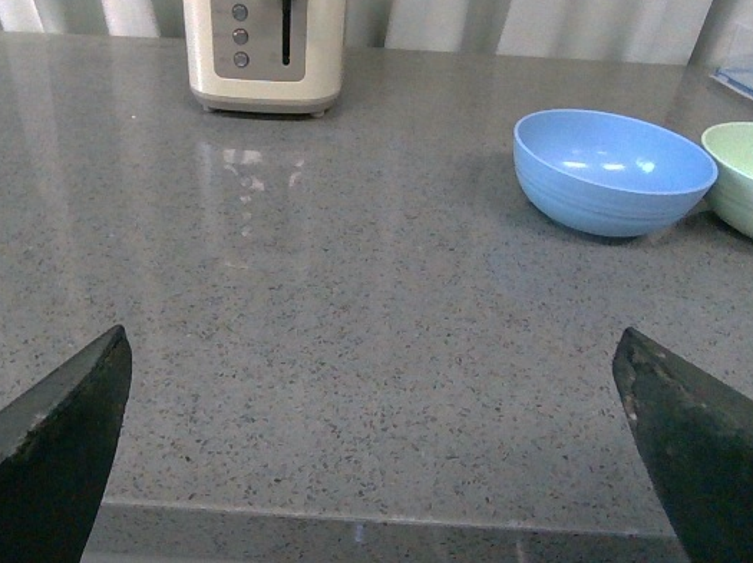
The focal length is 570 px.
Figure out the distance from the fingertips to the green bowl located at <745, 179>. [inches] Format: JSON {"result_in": 15.6}
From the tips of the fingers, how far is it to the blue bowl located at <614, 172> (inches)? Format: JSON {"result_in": 16.6}
